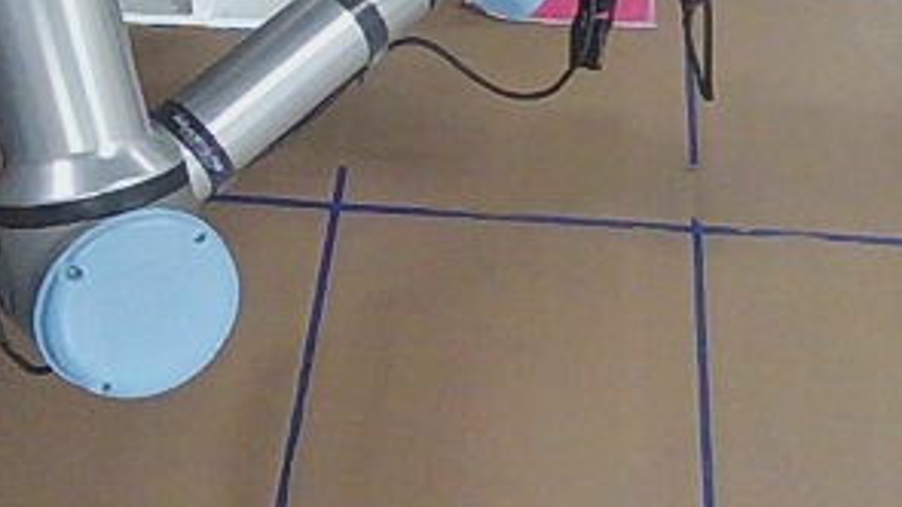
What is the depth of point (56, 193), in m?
0.63
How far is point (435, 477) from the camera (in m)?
1.07
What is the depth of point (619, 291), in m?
1.19
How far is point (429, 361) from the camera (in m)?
1.14
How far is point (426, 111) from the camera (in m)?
1.34
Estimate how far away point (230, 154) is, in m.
0.83
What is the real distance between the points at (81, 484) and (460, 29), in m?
0.70
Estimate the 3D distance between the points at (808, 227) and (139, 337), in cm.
81.5
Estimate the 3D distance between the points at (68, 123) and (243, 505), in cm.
52.6
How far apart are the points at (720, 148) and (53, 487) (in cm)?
79.6
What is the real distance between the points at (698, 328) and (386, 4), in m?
0.50
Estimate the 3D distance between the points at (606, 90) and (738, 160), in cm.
17.9
